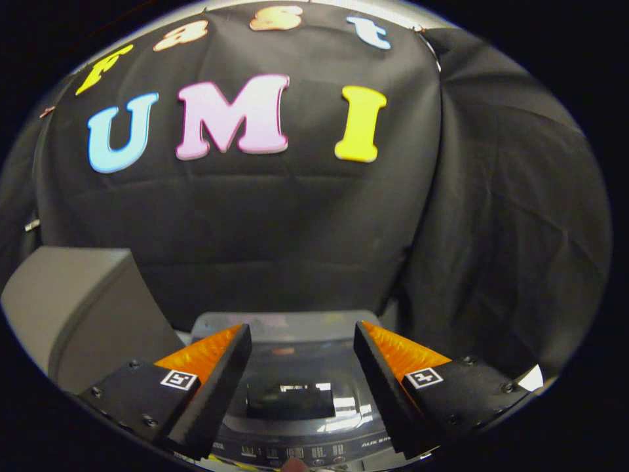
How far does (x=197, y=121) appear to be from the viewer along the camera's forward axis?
1.321 feet

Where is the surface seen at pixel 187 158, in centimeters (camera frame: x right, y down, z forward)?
(-31.7, -23.1, 44.4)

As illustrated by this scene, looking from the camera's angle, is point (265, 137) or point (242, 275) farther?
point (242, 275)

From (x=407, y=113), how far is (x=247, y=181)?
0.543 metres

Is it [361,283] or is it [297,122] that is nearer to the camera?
[297,122]

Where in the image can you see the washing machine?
(299, 419)

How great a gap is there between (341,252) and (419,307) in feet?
1.338

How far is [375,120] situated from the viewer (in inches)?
20.32

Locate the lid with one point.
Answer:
(289,364)

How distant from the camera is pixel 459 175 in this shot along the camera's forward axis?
589 millimetres

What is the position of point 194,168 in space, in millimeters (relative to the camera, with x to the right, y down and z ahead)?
(-301, -203, 462)

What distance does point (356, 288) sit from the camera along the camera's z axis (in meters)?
0.818

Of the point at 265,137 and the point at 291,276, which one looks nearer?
the point at 265,137

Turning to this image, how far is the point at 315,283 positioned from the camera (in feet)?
2.462

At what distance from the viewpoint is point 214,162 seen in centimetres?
47.2

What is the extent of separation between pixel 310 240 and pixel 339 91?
0.514 metres

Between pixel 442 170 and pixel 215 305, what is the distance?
3.223 ft

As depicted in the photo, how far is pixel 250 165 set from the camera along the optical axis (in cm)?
50.3

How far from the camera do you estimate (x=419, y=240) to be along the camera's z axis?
2.412ft
